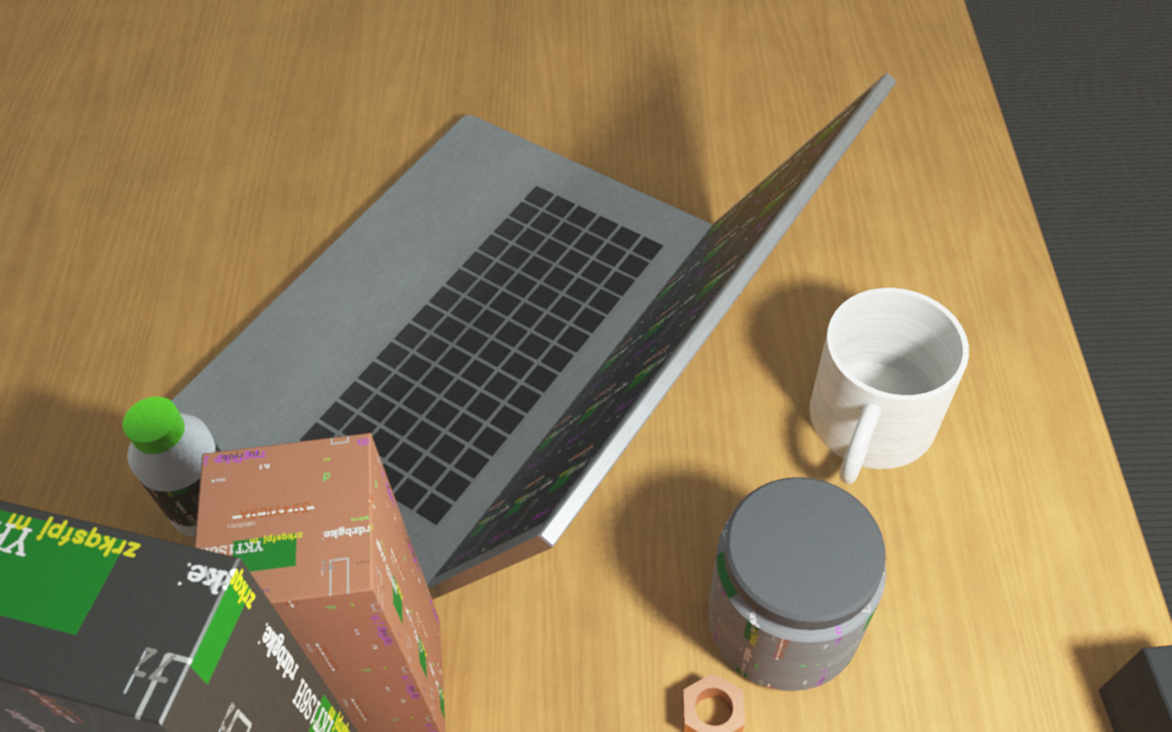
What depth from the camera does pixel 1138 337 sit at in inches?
73.43

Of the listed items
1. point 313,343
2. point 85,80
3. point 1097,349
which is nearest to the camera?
point 313,343

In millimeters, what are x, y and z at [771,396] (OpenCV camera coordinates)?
(122, 20, 729)

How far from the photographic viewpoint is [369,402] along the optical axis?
2.367 ft

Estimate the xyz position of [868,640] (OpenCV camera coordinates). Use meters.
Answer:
(0.162, 0.157, 0.633)

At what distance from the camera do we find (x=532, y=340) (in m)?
0.746

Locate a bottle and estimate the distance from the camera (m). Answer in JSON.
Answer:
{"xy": [168, 457], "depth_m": 0.621}

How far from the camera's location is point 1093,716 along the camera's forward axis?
0.604 m

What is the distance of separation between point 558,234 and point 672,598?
0.284 m

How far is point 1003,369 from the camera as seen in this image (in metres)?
0.736

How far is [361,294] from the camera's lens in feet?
2.542

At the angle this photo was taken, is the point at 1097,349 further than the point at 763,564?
Yes

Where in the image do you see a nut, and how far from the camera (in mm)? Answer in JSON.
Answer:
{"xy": [717, 692], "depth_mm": 608}

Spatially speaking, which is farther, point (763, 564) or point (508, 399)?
point (508, 399)

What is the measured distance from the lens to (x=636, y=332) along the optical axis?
0.695 meters

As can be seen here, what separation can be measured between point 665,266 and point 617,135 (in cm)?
14.9

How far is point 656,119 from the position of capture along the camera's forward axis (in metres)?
0.883

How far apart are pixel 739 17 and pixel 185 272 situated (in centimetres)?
50.4

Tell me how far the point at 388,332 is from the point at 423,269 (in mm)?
59
